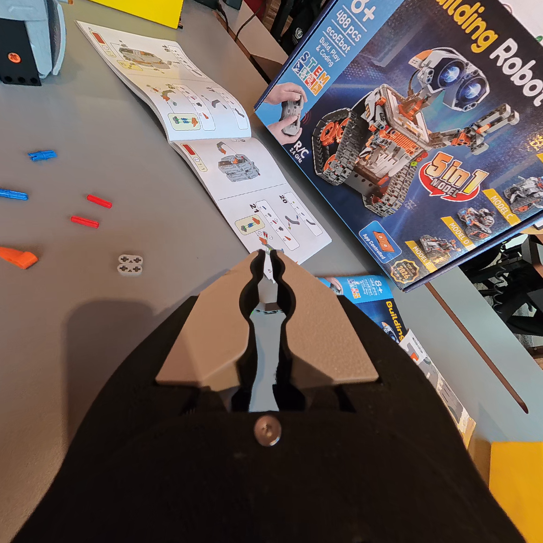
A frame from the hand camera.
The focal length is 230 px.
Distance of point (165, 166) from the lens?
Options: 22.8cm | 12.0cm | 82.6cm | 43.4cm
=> 22.8cm
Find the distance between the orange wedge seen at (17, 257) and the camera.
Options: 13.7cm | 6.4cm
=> 13.7cm
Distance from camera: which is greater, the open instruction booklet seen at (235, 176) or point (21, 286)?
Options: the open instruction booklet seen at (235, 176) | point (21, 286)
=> the open instruction booklet seen at (235, 176)
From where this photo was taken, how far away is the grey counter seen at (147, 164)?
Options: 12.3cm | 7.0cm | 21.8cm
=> 21.8cm
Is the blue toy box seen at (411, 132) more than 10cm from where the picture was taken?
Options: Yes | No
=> Yes
